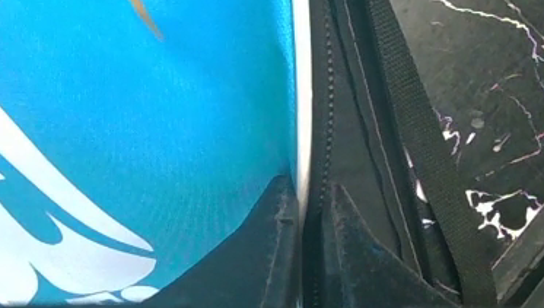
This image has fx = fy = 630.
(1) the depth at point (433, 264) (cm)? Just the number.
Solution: 32
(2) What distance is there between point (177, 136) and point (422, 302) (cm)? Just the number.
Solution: 16
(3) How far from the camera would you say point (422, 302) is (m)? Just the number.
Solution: 0.08
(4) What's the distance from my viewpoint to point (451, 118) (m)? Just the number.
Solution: 0.30
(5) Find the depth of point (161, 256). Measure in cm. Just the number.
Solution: 25
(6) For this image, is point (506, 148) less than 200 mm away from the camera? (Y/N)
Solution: N
